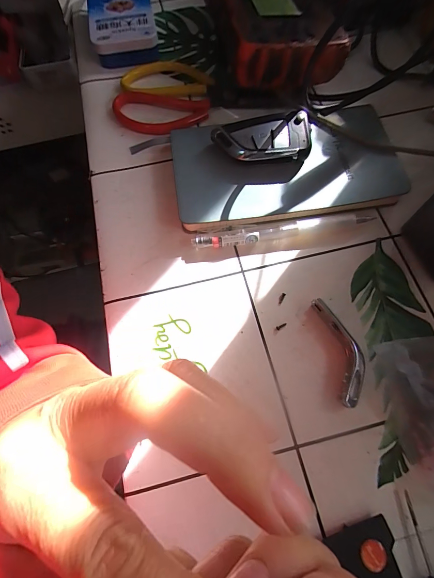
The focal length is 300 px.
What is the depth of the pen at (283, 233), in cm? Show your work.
Edges: (192, 244), (375, 217)
Real size across the view ≈ 14.2 cm
Apparent size = √((375 − 192)² + (244 − 217)²) = 185 px
Depth = focal length × real size ÷ apparent size = 300 × 14.2 ÷ 185 = 23.0 cm
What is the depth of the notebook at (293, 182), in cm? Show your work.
Edges: (174, 186), (397, 156)
Real size across the view ≈ 18.2 cm
Apparent size = √((397 − 174)² + (186 − 156)²) = 225 px
Depth = focal length × real size ÷ apparent size = 300 × 18.2 ÷ 225 = 24.3 cm
